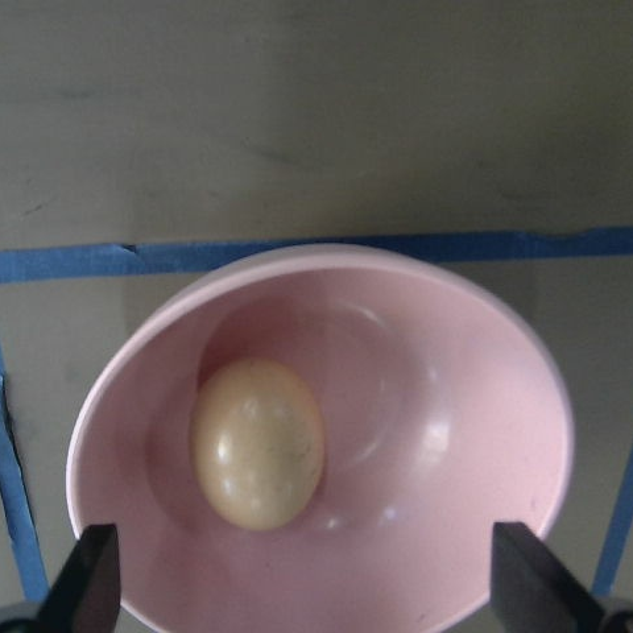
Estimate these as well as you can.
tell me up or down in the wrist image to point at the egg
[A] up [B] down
A
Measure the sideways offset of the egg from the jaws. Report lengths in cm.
left by 1.1cm
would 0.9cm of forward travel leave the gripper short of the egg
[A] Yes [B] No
A
